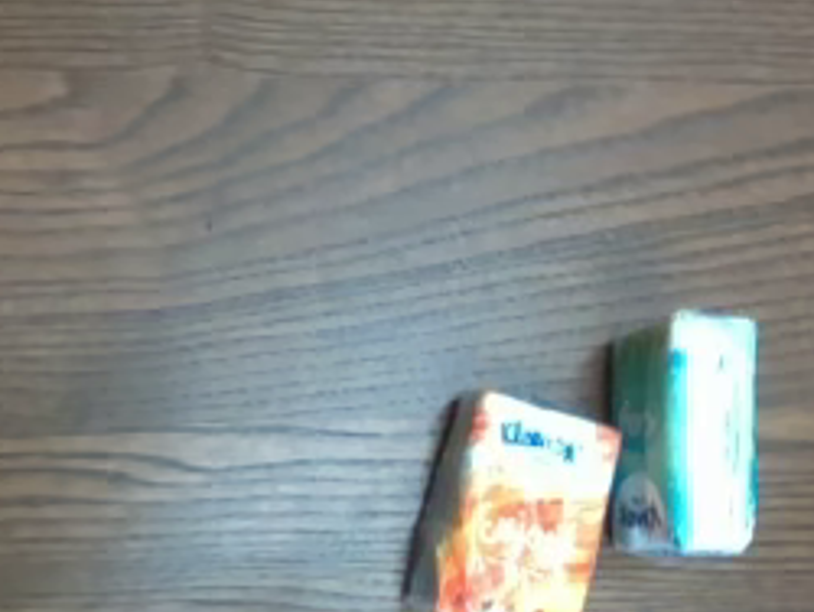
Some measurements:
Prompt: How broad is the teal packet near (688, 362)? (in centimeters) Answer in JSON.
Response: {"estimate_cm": 4.0}

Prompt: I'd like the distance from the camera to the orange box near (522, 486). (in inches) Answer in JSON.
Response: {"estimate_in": 13.2}

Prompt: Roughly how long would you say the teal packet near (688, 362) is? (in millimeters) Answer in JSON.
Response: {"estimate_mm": 73}

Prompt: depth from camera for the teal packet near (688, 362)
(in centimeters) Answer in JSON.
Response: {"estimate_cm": 32.4}

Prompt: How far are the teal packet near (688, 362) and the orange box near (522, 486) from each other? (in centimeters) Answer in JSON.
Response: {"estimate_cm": 6.3}

